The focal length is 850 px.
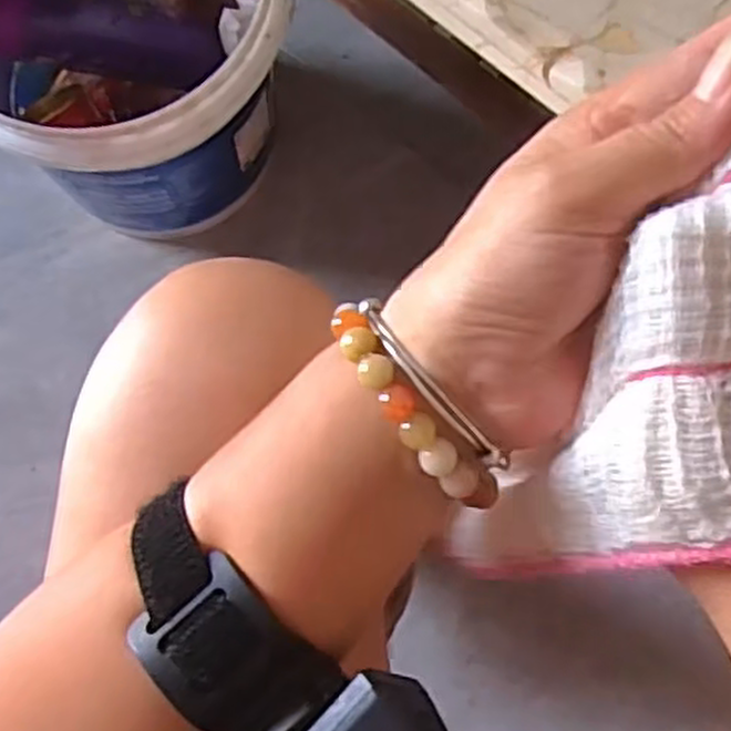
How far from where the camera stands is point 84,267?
31.97 inches

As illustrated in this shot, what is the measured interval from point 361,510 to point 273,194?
2.128 ft

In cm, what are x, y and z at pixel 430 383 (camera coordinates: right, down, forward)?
(1.7, 0.5, 23.0)

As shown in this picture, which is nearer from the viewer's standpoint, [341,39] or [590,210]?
[590,210]

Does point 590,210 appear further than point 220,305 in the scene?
No

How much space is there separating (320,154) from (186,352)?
57.6cm

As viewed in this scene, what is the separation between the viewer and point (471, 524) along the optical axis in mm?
314

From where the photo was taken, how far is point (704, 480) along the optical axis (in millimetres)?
211

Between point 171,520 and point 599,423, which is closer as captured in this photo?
point 599,423

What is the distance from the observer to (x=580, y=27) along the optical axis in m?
0.350

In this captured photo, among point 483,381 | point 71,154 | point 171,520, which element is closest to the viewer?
point 483,381

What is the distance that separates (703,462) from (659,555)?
0.031 m

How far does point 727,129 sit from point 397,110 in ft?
2.069

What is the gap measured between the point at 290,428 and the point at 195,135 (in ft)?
1.298

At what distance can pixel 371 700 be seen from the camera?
0.234m

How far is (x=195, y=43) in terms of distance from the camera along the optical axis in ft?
2.218

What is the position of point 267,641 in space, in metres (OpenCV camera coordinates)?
(-0.027, 0.076, 0.239)

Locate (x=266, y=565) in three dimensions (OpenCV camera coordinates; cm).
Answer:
(-2.8, 5.5, 23.8)

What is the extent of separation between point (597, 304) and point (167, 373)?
14.8 centimetres

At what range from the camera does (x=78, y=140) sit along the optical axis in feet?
1.798

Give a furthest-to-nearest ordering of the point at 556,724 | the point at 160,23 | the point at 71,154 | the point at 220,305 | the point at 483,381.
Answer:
the point at 556,724, the point at 160,23, the point at 71,154, the point at 220,305, the point at 483,381

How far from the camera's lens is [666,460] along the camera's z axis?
0.699 ft

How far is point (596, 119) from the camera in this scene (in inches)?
9.08
